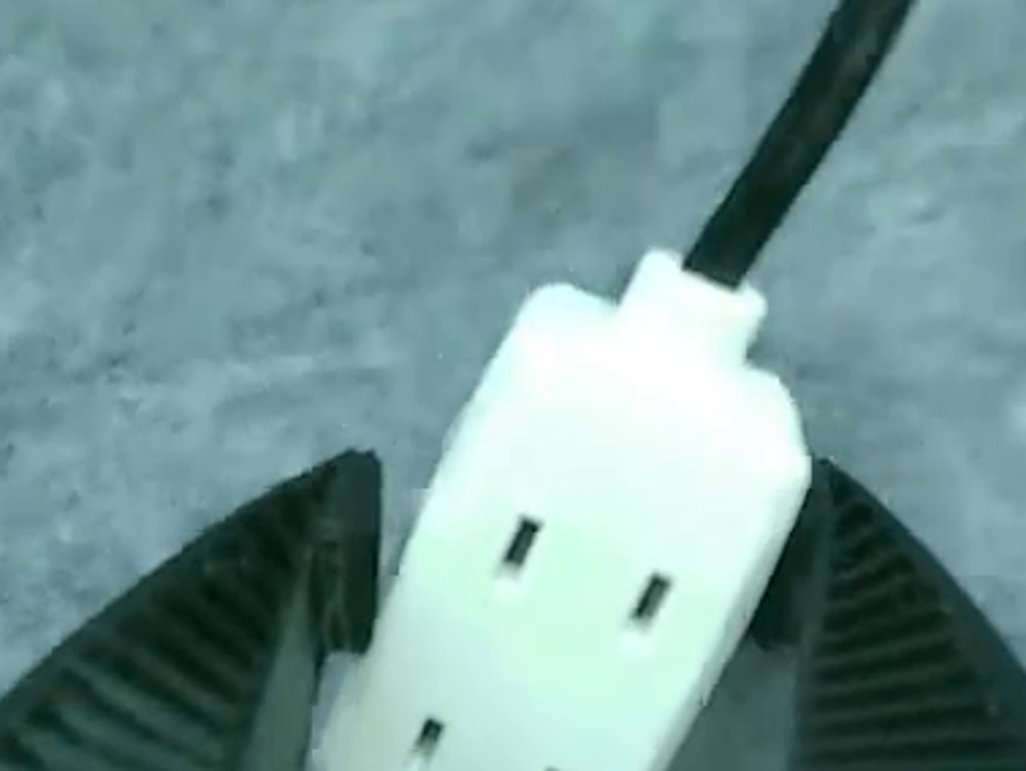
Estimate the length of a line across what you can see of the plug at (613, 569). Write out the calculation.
Actual size ~ 3.0 cm
Edge pixels: (430, 489), (745, 628)
Size in the image = sqrt((745 - 430)**2 + (628 - 489)**2) = 344 px
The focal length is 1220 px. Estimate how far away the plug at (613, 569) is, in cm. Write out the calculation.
Distance from the camera = focal length * actual size / size in the image = 1220 * 3.0 / 344 = 10.6 cm
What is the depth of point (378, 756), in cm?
11.2
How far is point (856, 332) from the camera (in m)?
0.124
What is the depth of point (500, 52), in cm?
13.1
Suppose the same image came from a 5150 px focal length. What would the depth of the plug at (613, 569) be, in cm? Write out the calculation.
Distance from the camera = focal length * actual size / size in the image = 5150 * 3.0 / 344 = 44.9 cm
